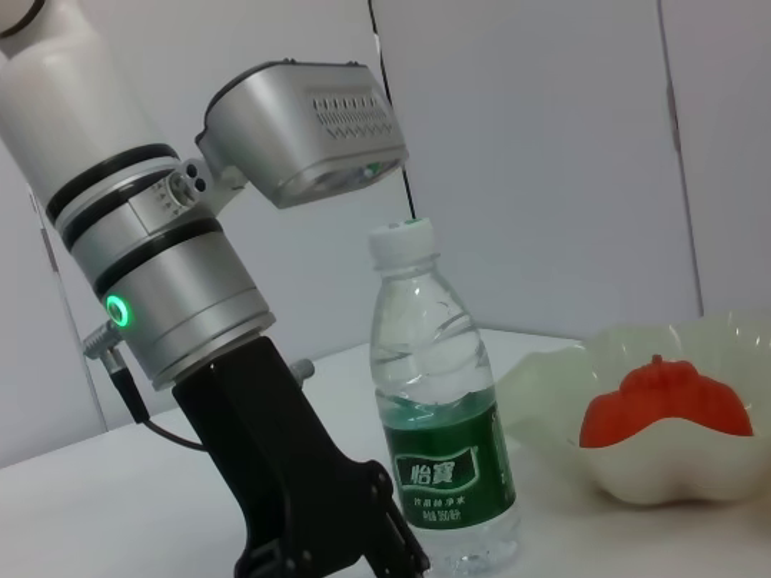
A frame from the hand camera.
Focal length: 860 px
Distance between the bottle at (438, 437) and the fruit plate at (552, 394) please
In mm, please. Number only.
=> 170
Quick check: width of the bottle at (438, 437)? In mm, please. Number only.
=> 59
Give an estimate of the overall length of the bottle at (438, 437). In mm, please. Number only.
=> 176
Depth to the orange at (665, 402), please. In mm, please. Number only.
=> 451
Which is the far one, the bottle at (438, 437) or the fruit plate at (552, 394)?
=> fruit plate
